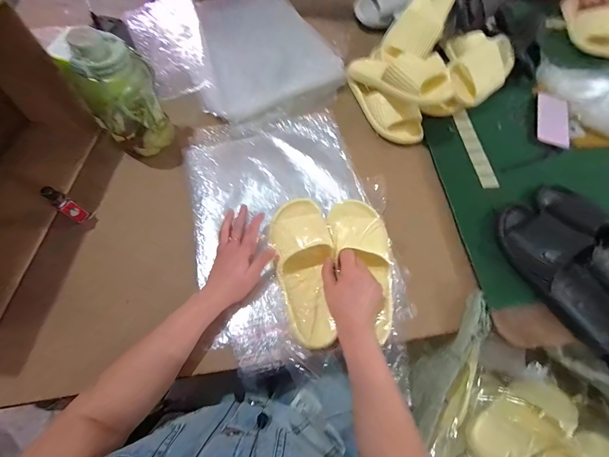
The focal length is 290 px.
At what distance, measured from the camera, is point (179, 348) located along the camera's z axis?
0.415m

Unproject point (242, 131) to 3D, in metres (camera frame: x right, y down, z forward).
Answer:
(-0.130, -0.202, 0.611)

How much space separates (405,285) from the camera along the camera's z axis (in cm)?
51.6

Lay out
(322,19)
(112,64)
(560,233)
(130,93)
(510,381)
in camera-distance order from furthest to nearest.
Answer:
(322,19), (510,381), (560,233), (130,93), (112,64)

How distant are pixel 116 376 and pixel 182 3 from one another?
79.2cm

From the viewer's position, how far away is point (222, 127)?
23.85 inches

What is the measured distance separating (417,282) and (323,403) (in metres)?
0.279

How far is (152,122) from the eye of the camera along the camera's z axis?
53.9cm

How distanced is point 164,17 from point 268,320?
0.718 metres

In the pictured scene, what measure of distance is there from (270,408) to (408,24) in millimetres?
809

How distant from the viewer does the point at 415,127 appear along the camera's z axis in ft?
2.078

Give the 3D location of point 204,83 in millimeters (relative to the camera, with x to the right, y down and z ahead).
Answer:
(-196, -285, 577)

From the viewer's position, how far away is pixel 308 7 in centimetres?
79.6

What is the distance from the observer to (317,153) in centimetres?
61.1

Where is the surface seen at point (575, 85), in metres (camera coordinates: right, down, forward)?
(0.672, -0.355, 0.729)

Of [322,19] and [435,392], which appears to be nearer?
[435,392]

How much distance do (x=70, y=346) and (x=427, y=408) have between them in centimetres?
60.3

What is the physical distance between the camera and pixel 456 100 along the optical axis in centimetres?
66.8

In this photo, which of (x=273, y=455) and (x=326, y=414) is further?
(x=326, y=414)

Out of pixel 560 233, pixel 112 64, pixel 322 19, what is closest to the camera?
pixel 112 64

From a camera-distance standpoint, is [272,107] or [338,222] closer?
[338,222]

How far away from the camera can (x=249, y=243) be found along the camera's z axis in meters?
0.482

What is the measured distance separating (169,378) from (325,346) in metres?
0.229
